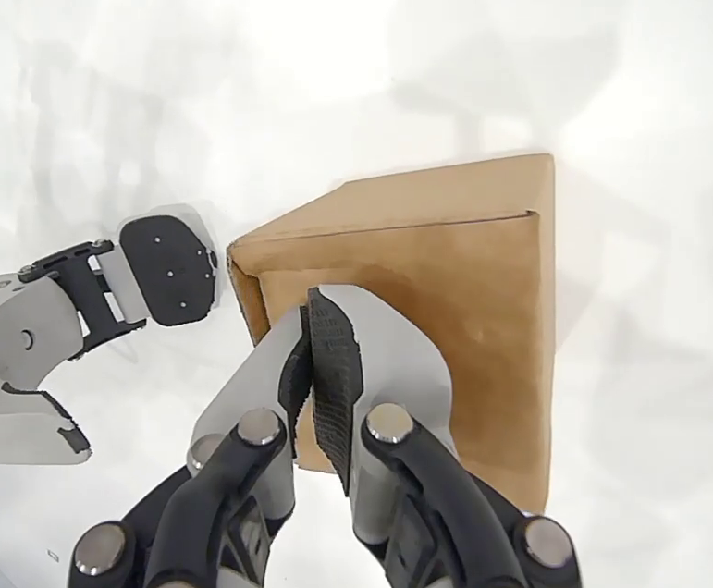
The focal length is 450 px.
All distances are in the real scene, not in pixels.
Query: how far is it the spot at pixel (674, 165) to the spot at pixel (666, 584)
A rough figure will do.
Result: roughly 20 cm
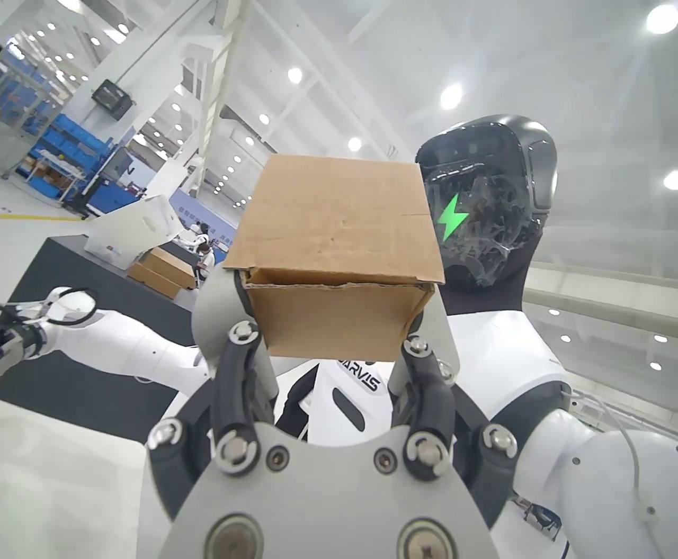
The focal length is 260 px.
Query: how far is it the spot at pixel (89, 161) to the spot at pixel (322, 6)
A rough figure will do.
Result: roughly 646 cm
